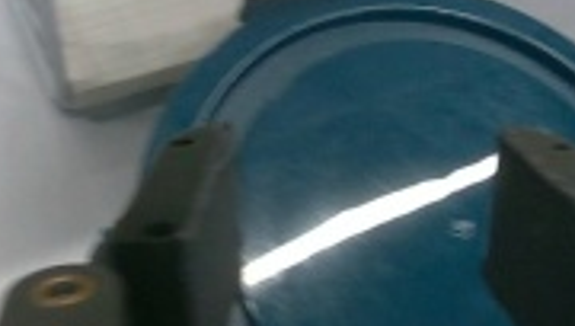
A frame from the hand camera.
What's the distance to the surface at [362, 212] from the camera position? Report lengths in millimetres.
158 mm
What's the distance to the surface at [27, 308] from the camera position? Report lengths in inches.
2.9 in
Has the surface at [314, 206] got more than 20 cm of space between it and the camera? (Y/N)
N
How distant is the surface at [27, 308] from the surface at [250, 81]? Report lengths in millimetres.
107 mm
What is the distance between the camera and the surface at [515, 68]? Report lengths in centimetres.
18.7 cm
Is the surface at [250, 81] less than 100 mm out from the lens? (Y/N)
N
